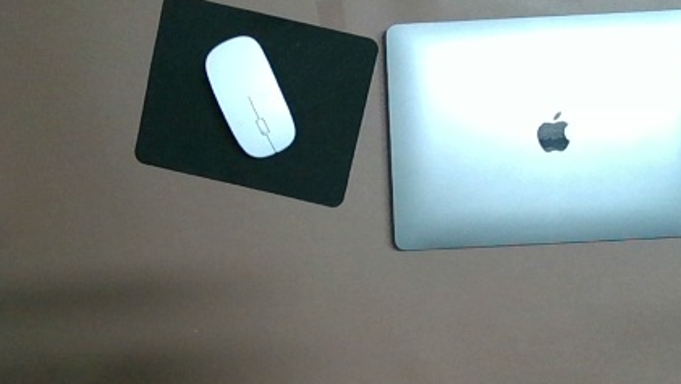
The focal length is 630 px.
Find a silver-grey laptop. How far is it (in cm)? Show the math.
Position in the image: (563, 127)
Opposite edges: (548, 18), (559, 241)
Apparent span = √((559 − 548)² + (241 − 18)²) = 223 px
Physical span ≈ 20.9 cm
Distance from the camera = focal length × physical span ÷ apparent span = 630 × 20.9 ÷ 223 = 59.0 cm
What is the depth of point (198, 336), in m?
0.628
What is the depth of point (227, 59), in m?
0.578
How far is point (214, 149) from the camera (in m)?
0.602
